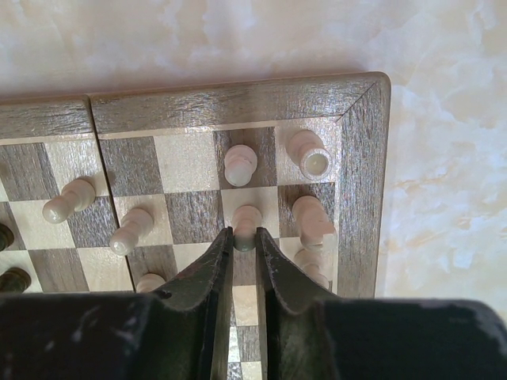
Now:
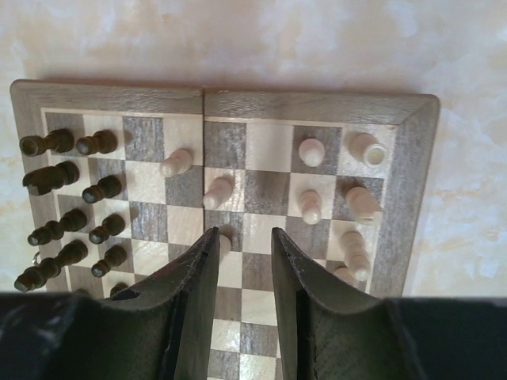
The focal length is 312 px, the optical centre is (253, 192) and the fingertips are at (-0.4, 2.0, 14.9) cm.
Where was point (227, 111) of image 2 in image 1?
[126, 123]
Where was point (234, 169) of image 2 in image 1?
[150, 195]
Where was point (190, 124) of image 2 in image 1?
[81, 146]
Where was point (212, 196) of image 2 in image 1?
[123, 235]
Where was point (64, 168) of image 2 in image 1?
out of view
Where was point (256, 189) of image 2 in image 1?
[182, 215]
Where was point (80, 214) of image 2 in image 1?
out of view
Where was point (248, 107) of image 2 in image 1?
[151, 115]
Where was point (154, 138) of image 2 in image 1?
[40, 169]
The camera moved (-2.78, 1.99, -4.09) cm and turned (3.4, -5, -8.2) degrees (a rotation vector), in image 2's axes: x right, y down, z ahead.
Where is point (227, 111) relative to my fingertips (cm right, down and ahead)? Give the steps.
Match in image 1: (126, 123)
Lens distortion: small
With the camera's turn undone = (126, 123) rotated by (-3.4, 5, 8.2) degrees = (167, 129)
Shift in x = 167 - 227 = -60 px
Pixels from centre = 167 - 253 = -86 px
Depth = (focal length × move right - pixels from centre × move ahead) / shift = (312 × (-2.78) - (-86) × (-4.09)) / (-60) = (-867.36 - 351.74) / (-60) = -1219.1 / (-60) = 20.3 cm
Right of the camera = (x - centre x) × depth / focal length = (227 - 253) × 20.3 / 312 = -1.7 cm
Down from the camera = (y - centre y) × depth / focal length = (111 - 192) × 20.3 / 312 = -5.3 cm
Offset = (right, down, depth) - fingertips = (-1.7, -5.3, 20.3) - (-0.4, 2.0, 14.9) = (-1.3, -7.3, 5.4) cm
If I closed now, would that point be between the fingertips? no
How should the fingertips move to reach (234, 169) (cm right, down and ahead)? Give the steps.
Match in image 1: (150, 195)
Lens distortion: small
With the camera's turn undone = (150, 195) rotated by (-3.4, 5, 8.2) degrees = (179, 201)
Shift in x = 179 - 234 = -55 px
Pixels from centre = 179 - 253 = -74 px
Depth = (focal length × move right - pixels from centre × move ahead) / shift = (312 × (-2.78) - (-74) × (-4.09)) / (-55) = (-867.36 - 302.66) / (-55) = -1170.02 / (-55) = 21.3 cm
Right of the camera = (x - centre x) × depth / focal length = (234 - 253) × 21.3 / 312 = -1.3 cm
Down from the camera = (y - centre y) × depth / focal length = (169 - 192) × 21.3 / 312 = -1.6 cm
Offset = (right, down, depth) - fingertips = (-1.3, -1.6, 21.3) - (-0.4, 2.0, 14.9) = (-0.9, -3.6, 6.4) cm
If I closed now, would that point be between the fingertips? no
